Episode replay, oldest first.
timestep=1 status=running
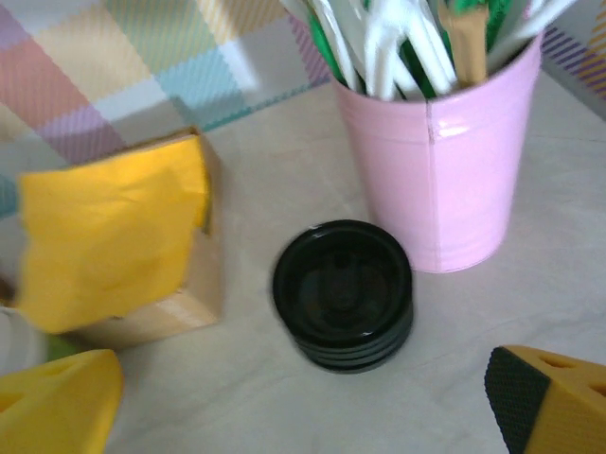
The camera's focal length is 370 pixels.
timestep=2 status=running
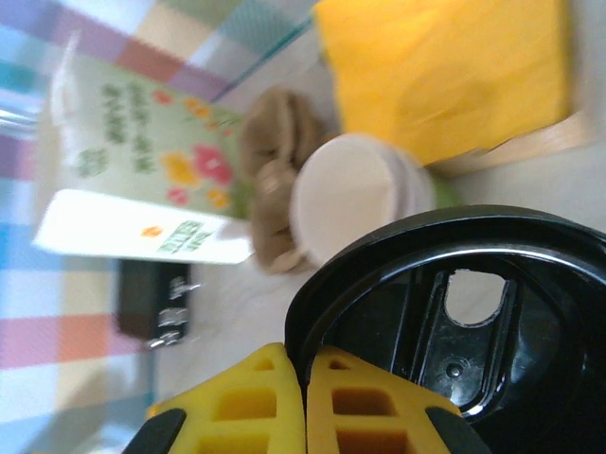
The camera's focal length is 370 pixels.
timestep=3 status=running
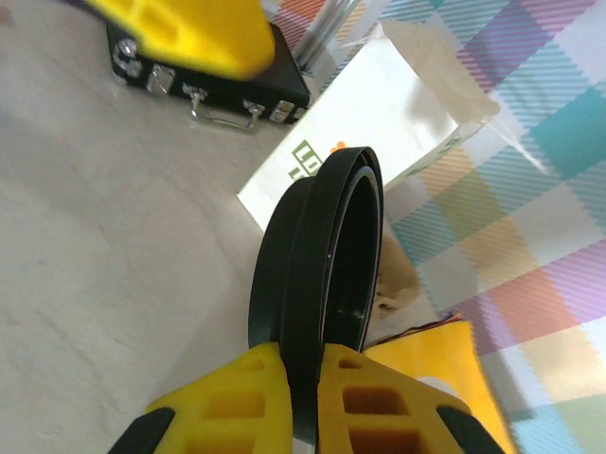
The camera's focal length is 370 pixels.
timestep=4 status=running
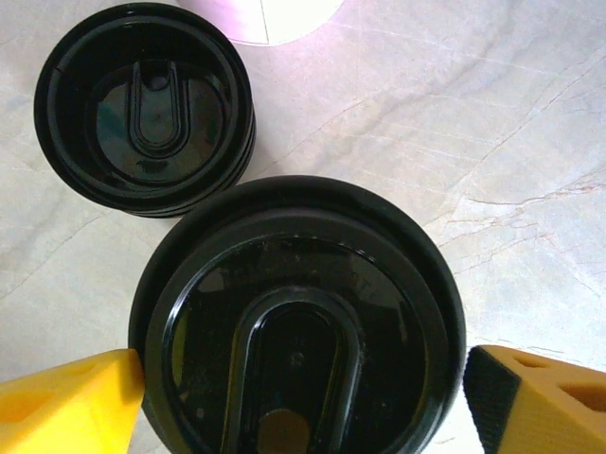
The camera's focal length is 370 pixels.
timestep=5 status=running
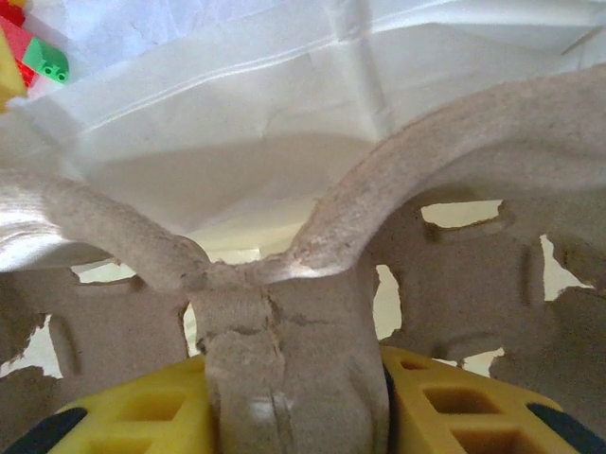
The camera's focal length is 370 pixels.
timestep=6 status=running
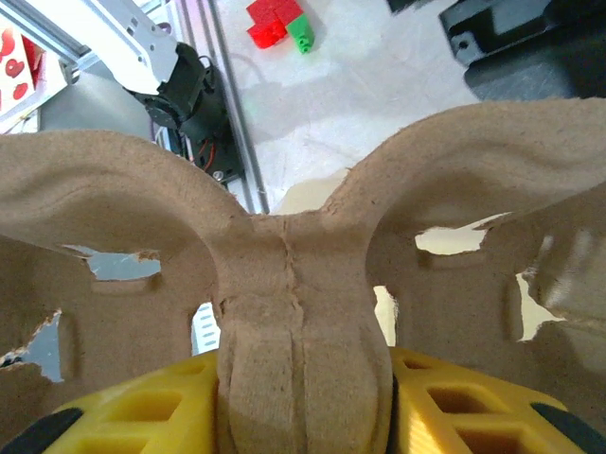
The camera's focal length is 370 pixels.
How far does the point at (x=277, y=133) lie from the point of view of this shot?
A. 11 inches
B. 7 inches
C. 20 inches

C

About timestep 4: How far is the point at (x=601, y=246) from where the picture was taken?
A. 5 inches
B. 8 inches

B

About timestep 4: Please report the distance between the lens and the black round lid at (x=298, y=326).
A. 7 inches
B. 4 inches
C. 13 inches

B

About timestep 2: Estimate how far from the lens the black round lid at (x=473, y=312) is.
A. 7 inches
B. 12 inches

B

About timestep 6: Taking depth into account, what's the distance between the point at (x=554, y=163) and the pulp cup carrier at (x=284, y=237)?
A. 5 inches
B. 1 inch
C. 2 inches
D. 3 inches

C

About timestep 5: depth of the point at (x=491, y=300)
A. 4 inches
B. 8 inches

A

